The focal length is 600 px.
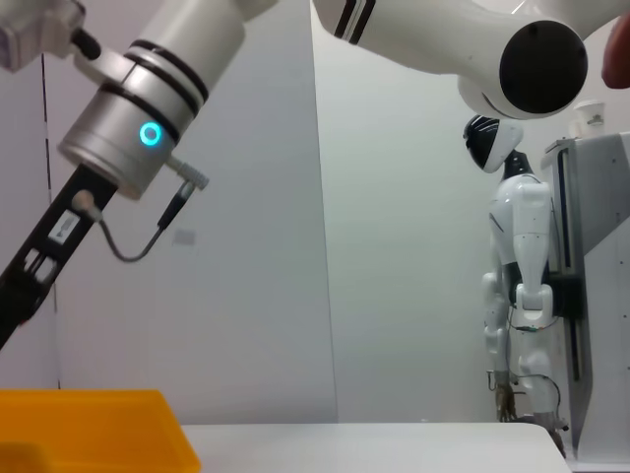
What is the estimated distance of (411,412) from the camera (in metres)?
2.73

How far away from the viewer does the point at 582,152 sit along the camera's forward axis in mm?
1855

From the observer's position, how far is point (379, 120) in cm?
271.2

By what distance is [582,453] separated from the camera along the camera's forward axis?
6.034 feet

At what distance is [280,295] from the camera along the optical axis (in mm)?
850

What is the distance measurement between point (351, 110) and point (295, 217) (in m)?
1.96

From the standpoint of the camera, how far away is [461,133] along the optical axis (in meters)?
2.68

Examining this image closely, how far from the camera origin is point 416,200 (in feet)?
8.82

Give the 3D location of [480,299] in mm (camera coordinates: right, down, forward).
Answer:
(761, 265, 2654)

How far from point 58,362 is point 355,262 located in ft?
6.26

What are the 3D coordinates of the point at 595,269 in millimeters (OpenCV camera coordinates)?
(862, 92, 1821)

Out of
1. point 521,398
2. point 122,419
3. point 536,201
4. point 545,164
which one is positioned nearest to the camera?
point 122,419

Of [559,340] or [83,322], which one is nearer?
[83,322]

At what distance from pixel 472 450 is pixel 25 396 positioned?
17.67 inches

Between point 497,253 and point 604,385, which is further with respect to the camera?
point 497,253

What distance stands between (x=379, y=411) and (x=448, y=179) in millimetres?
1087

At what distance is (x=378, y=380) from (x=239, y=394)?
6.395ft

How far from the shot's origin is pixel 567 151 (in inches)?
74.13

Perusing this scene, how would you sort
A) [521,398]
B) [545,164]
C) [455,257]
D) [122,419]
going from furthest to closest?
[455,257], [521,398], [545,164], [122,419]

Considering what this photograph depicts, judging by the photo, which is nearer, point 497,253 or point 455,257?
point 497,253

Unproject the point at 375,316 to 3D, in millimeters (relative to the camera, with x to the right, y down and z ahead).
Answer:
(303, 351, 2700)

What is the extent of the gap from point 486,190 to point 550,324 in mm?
1032

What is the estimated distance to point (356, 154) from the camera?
271.6 cm
